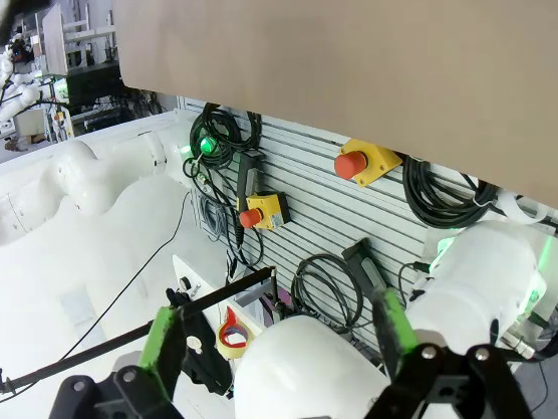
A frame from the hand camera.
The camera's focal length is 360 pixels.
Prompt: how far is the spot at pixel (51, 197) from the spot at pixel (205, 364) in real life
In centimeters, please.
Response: roughly 78.2 centimeters

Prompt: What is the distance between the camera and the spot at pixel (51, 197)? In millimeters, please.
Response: roughly 724 millimeters

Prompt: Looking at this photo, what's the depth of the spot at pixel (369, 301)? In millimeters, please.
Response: roughly 725 millimeters

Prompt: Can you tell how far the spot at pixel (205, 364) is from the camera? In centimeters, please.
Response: roughly 118.6 centimeters

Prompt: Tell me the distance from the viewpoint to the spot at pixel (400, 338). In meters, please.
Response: roughly 0.113 meters

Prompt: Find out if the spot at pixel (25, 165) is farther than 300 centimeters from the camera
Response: nope

